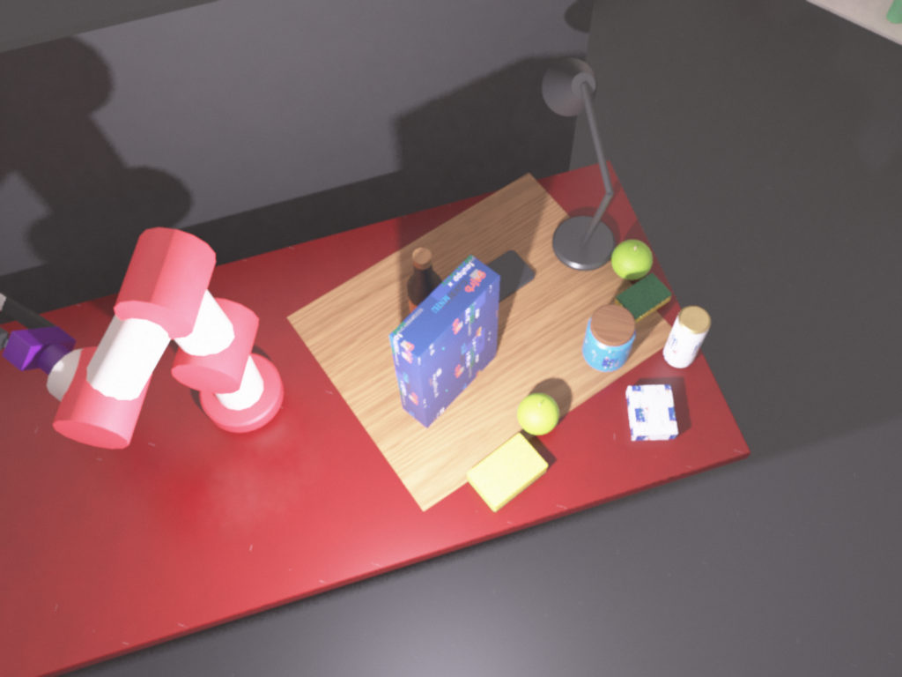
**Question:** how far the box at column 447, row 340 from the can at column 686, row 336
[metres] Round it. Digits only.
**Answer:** 0.4

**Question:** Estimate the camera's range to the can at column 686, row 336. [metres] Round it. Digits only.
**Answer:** 1.5

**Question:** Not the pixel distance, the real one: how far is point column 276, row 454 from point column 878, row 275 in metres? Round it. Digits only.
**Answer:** 1.7

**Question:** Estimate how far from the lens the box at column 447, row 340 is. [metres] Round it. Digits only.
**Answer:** 1.4

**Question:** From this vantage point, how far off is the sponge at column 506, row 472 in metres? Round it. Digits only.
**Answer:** 1.5

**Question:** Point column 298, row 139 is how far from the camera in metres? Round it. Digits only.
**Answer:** 1.8

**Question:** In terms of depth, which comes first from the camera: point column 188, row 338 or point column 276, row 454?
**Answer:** point column 188, row 338

